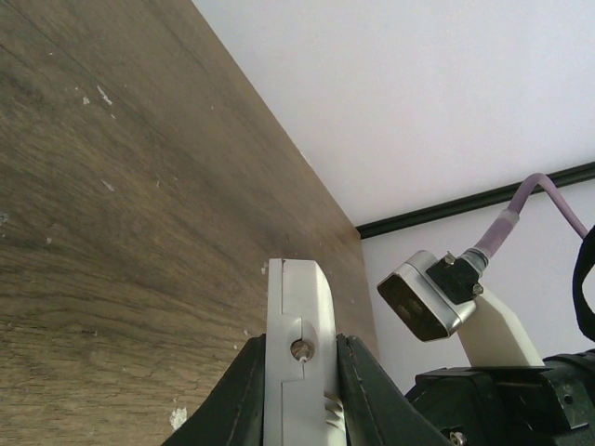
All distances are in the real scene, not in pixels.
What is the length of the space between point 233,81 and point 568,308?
0.768m

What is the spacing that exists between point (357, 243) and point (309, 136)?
1.091 ft

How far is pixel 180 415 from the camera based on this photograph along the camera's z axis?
0.246 m

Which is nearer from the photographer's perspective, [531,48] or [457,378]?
[457,378]

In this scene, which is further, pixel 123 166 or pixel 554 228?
pixel 554 228

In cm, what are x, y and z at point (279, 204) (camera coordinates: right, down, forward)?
(-3.1, -3.0, 51.2)

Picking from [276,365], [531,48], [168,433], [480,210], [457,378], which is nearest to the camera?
[276,365]

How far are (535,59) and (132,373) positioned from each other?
703mm

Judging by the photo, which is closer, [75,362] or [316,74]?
[75,362]

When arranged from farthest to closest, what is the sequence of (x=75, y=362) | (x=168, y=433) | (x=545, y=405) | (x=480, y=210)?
(x=480, y=210)
(x=168, y=433)
(x=75, y=362)
(x=545, y=405)

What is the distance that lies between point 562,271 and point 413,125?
453 mm

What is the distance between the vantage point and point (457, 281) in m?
0.172

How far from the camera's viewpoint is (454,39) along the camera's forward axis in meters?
0.541

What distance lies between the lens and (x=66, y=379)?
184 mm

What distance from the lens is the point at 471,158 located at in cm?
78.4

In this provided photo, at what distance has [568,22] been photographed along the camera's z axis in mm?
534

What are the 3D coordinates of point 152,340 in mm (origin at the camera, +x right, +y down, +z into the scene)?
(-99, 76, 242)

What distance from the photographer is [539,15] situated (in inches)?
20.41

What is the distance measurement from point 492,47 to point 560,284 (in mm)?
509

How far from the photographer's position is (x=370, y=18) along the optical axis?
50.3 cm

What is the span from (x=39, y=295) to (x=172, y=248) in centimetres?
10.9

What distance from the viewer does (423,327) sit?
0.193 meters

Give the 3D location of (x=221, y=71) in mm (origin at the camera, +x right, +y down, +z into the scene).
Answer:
(-101, -197, 461)
